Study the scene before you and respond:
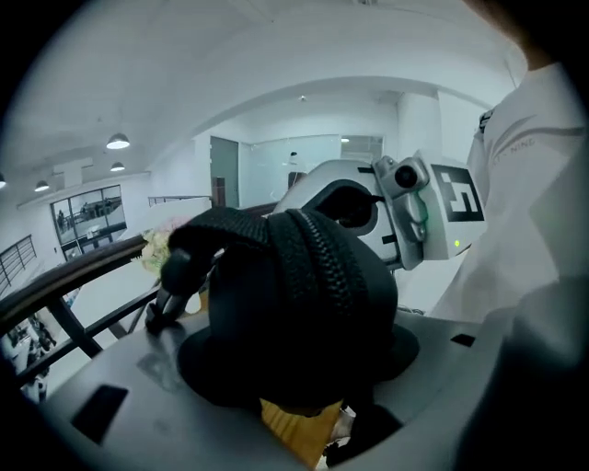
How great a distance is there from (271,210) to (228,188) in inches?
119.55

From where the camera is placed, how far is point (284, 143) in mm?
3140

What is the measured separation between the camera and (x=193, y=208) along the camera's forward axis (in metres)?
1.79

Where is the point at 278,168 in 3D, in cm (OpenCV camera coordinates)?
(-51.1, -172.0, 340.1)

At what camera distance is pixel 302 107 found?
257.6cm

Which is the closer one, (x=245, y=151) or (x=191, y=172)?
(x=191, y=172)

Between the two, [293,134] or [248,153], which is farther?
[248,153]

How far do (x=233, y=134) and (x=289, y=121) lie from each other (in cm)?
146.6

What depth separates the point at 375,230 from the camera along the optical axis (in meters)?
0.12

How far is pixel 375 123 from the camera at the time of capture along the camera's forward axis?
2.21 meters

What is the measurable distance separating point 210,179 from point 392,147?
13.146 ft

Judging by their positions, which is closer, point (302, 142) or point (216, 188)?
point (216, 188)

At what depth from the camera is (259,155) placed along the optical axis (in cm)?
347.1

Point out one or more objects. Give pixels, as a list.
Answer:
- zipper (330, 263)

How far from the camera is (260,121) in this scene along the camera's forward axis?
3069 millimetres

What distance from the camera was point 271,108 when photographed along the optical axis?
110.60 inches

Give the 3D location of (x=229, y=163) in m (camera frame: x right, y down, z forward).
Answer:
(-1.767, -1.851, 3.153)

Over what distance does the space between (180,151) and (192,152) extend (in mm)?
601
